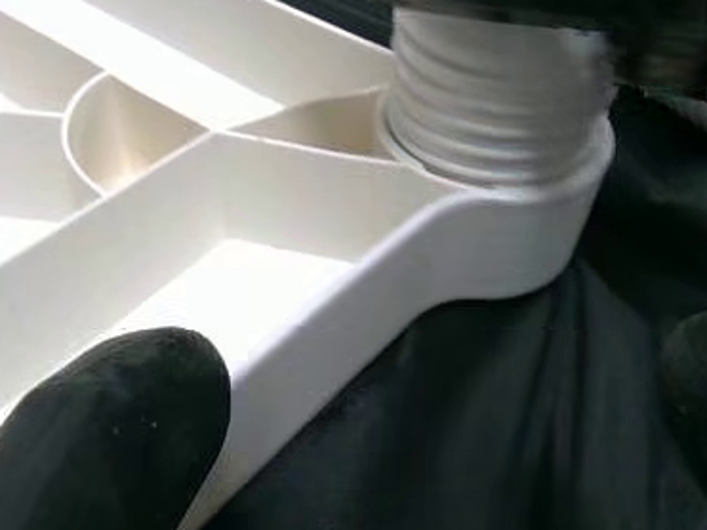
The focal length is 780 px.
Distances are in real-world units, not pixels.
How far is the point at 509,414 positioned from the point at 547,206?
0.047m

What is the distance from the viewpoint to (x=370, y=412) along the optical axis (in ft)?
0.554

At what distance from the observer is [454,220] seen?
0.544 feet

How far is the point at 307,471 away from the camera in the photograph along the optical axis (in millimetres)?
158

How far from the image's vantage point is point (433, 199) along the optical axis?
0.549ft

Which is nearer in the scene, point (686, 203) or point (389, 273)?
point (389, 273)

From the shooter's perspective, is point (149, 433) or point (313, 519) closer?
point (149, 433)

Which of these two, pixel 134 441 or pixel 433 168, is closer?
pixel 134 441

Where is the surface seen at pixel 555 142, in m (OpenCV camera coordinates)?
(0.042, -0.025, 0.162)

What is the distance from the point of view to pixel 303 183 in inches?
6.97

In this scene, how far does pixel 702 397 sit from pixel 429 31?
0.089 metres

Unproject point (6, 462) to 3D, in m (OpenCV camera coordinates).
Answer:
(-0.029, 0.017, 0.066)

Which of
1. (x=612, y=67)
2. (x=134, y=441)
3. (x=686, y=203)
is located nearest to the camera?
(x=134, y=441)

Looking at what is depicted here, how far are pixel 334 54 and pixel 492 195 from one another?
0.227ft

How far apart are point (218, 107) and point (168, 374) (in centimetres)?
14.7

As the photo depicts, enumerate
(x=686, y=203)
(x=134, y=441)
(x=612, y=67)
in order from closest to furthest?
(x=134, y=441) → (x=612, y=67) → (x=686, y=203)

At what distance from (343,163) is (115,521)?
0.368 feet

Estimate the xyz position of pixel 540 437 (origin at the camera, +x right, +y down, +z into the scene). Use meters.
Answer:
(0.041, 0.038, 0.166)

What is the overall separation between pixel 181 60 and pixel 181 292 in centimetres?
9.1

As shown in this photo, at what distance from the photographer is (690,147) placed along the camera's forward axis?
24.5 cm

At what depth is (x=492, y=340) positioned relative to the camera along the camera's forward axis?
18.5 cm

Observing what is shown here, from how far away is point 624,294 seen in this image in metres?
0.199

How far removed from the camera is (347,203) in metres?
0.176
